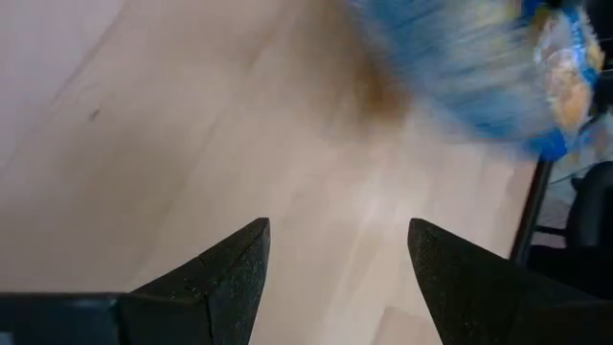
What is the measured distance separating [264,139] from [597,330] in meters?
0.12

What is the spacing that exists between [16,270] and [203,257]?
70 mm

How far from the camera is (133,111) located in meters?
0.11

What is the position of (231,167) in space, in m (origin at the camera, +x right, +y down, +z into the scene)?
(-0.033, -0.004, 0.132)

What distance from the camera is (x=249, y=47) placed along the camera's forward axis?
132mm

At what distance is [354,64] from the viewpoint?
0.17 metres

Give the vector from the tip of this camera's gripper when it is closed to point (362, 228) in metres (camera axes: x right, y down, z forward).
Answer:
(0.020, 0.011, 0.068)

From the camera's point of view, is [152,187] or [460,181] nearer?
[152,187]

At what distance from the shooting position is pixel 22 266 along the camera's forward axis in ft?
0.32

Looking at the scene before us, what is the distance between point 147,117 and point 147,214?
3.6 cm

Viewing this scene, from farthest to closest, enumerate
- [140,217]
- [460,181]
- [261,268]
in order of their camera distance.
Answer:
[460,181] > [140,217] > [261,268]

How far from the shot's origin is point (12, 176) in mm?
93

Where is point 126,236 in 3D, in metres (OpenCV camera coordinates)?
(-0.066, 0.022, 0.111)

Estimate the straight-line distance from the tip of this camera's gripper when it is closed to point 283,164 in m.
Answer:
0.05

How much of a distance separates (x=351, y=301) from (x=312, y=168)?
82 mm

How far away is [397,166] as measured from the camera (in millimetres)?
190

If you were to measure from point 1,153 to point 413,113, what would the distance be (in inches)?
7.51

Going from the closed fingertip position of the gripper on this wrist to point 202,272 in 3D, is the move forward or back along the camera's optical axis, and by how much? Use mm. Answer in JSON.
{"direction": "back", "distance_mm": 44}

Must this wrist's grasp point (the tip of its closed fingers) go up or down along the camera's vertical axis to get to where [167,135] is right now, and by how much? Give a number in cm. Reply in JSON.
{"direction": "up", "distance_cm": 3.4}

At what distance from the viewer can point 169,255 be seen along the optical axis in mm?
120

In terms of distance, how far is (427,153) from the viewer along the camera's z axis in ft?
0.67

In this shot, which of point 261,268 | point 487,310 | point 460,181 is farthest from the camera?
point 460,181

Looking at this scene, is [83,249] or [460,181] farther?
[460,181]

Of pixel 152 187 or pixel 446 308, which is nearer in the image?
pixel 446 308

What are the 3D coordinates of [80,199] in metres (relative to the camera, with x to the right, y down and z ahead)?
(-0.077, 0.008, 0.103)

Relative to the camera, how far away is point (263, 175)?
141 millimetres

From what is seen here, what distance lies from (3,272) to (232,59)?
105mm
